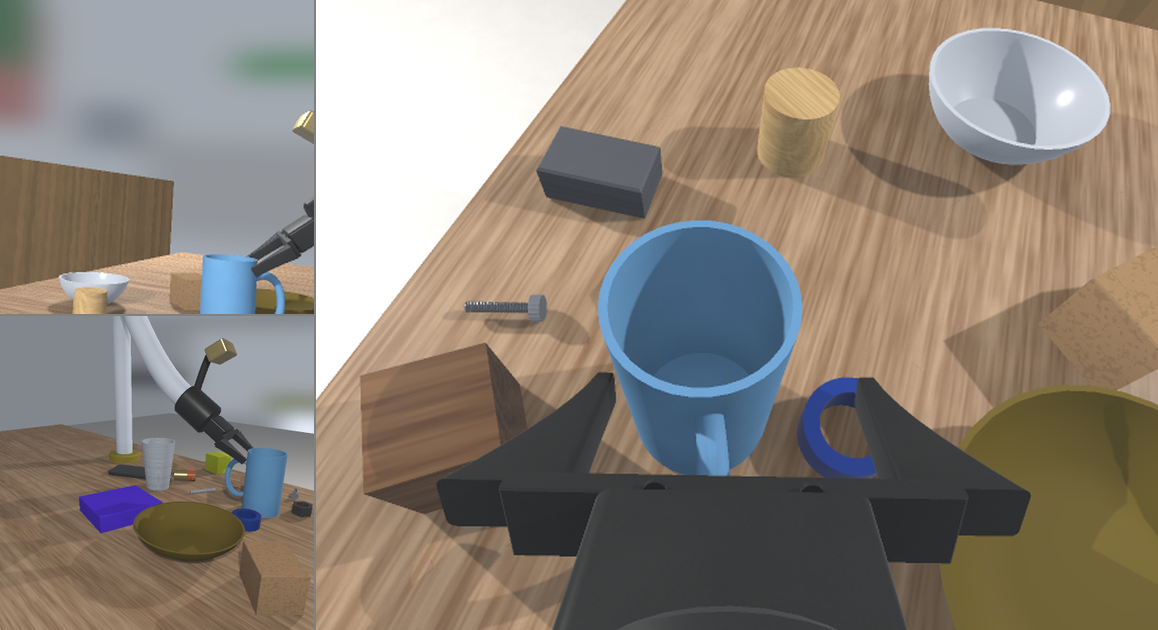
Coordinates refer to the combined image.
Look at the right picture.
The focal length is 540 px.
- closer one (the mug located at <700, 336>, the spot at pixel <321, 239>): The mug located at <700, 336>
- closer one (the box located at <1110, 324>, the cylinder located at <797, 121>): The box
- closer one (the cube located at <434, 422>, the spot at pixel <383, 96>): The cube located at <434, 422>
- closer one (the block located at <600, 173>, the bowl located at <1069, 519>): The bowl
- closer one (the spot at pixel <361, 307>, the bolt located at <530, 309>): The bolt located at <530, 309>
